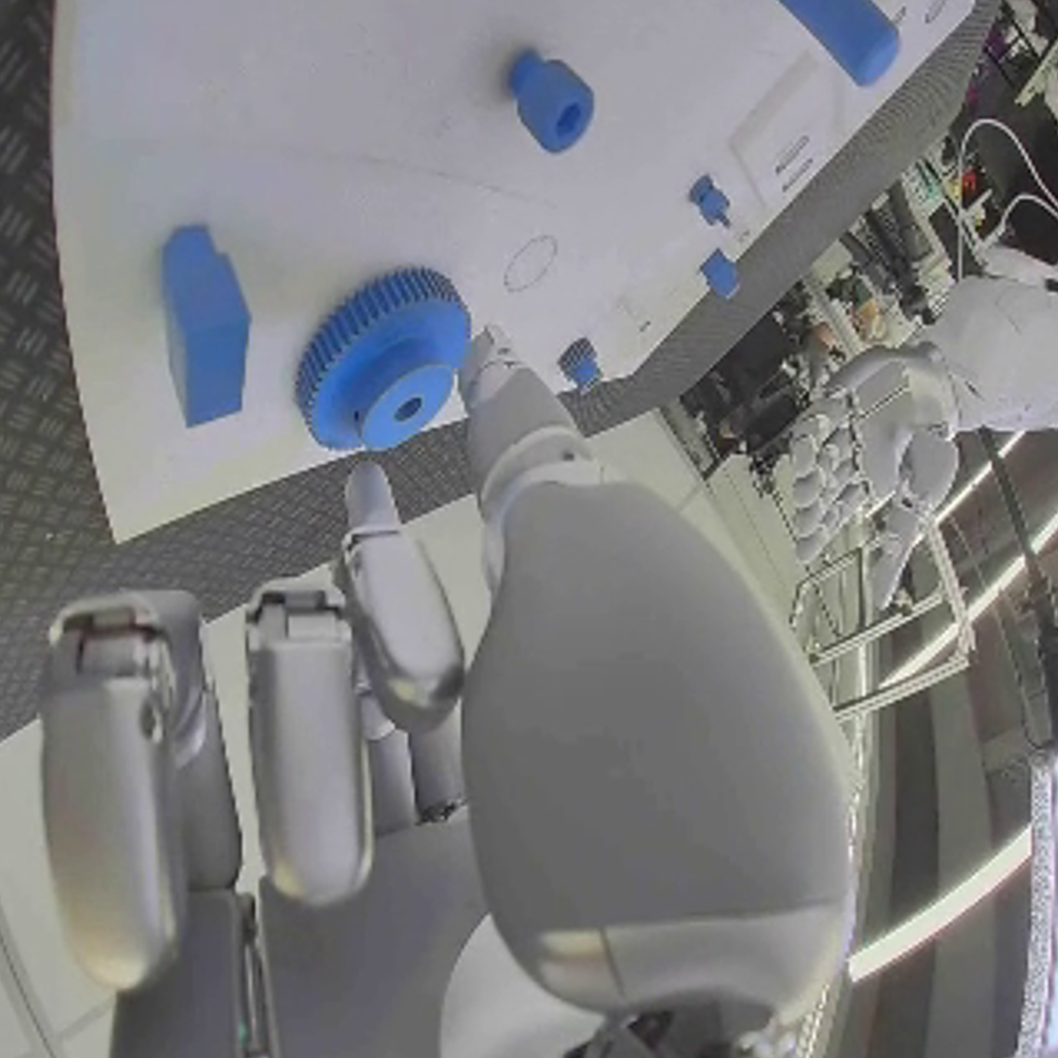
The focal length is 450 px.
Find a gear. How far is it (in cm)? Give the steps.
Pixel: (383, 359)
Opposite edges: (304, 416), (464, 309)
Span in pixels = √((464 − 304)² + (416 − 309)²) = 192 px
Actual span ≈ 5.5 cm
Depth = focal length × actual span ÷ span in pixels = 450 × 5.5 ÷ 192 = 12.9 cm
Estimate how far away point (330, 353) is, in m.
0.11
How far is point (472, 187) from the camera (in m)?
0.10
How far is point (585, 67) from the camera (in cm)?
8.6
